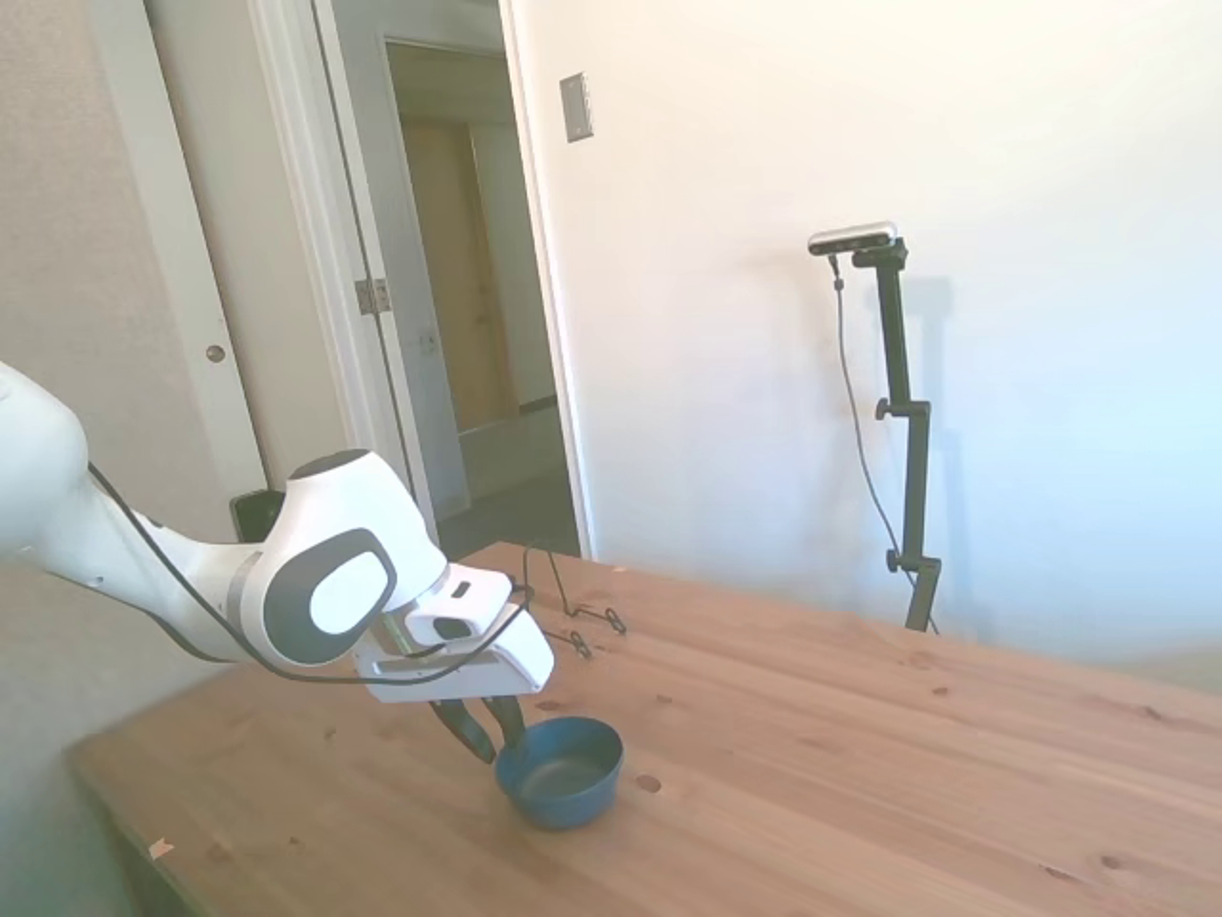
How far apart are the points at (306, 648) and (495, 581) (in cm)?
16.8
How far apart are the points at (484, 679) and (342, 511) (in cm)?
20.2
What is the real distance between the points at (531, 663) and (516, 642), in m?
0.03
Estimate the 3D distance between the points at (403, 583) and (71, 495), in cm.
24.6
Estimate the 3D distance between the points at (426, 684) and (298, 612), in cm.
20.4
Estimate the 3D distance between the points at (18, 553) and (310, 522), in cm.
17.6
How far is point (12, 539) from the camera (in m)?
0.43
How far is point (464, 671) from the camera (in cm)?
67.7
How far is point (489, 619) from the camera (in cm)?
63.1
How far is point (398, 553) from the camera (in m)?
0.62
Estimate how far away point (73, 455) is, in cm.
44.1
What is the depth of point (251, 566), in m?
0.56
